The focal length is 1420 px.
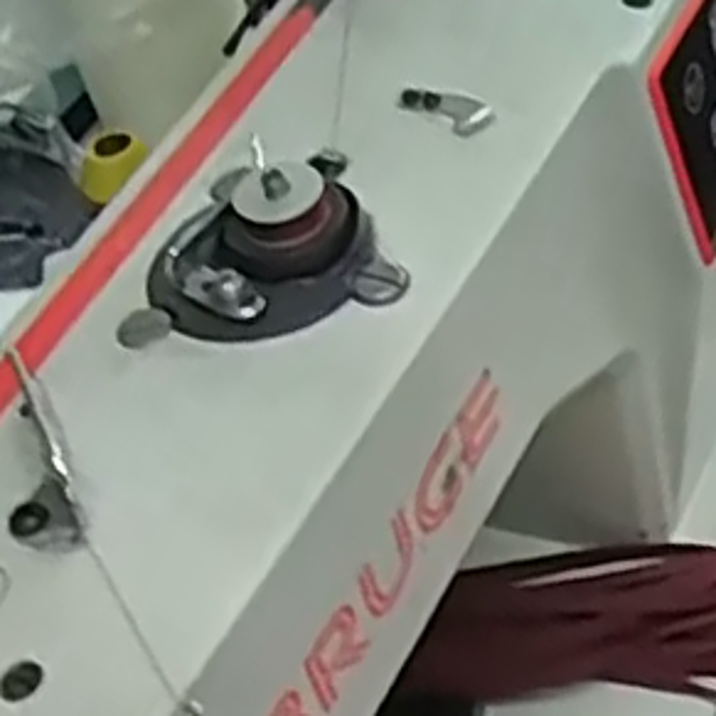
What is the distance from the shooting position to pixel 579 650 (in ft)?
1.573

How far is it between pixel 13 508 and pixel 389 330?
85mm

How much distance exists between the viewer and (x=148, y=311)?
328 millimetres

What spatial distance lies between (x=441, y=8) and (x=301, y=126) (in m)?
0.062

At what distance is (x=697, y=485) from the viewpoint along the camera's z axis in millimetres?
520

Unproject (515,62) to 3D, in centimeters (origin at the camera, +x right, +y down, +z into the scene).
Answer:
(4.2, -7.8, 37.3)

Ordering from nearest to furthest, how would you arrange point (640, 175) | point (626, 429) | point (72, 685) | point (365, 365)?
point (72, 685), point (365, 365), point (640, 175), point (626, 429)

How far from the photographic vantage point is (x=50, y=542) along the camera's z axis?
0.932ft

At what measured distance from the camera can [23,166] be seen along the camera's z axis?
0.637 meters

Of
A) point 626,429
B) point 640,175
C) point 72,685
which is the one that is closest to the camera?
point 72,685

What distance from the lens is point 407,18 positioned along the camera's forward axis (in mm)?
389

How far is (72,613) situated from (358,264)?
100 millimetres

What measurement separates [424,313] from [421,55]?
9.5 centimetres

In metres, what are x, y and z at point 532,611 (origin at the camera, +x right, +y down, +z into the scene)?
(0.060, 0.086, 0.486)

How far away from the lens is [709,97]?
1.335 feet

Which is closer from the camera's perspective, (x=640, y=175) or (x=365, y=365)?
(x=365, y=365)

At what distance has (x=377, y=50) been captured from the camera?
14.86 inches

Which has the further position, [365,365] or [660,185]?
[660,185]

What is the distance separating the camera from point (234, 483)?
0.289 metres

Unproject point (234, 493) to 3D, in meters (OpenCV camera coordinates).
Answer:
(-0.024, 0.027, 0.287)

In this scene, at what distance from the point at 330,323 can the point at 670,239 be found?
142 millimetres

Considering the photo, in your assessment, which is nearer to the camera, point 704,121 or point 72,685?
point 72,685

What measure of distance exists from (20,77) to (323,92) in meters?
0.313
